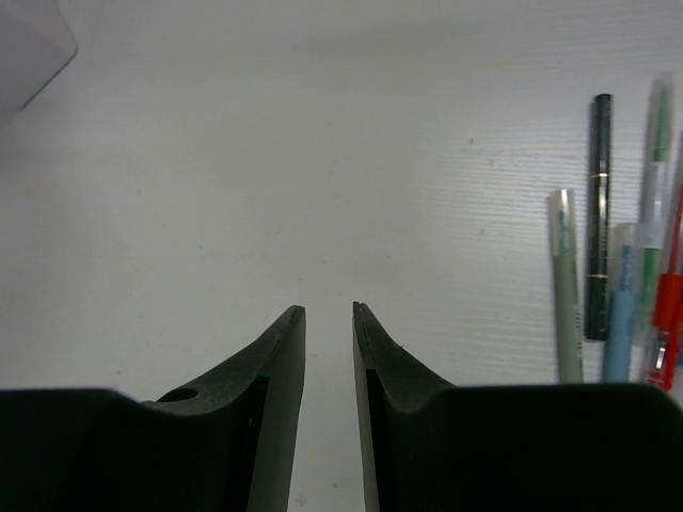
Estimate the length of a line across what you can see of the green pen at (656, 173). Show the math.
Real span ~ 14.8 cm
Endpoints: (641, 332), (667, 73)
Apparent span = sqrt((667 - 641)**2 + (332 - 73)**2) = 260 px
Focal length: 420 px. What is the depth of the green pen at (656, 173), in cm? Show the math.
Depth = focal length * real span / apparent span = 420 * 14.8 / 260 = 23.9 cm
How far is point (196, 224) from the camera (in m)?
0.33
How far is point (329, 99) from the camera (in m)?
0.30
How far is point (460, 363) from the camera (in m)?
0.26
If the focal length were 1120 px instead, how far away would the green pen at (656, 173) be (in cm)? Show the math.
Depth = focal length * real span / apparent span = 1120 * 14.8 / 260 = 63.8 cm
